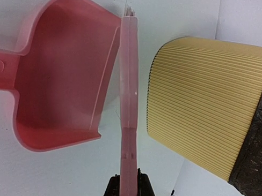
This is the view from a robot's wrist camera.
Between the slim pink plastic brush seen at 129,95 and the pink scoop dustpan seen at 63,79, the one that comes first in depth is the slim pink plastic brush.
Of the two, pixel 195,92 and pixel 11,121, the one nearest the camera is pixel 11,121.
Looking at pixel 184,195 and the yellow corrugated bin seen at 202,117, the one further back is pixel 184,195.
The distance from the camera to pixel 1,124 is 136 millimetres.
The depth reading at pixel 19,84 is 140 millimetres.
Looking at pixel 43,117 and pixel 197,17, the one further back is pixel 197,17.
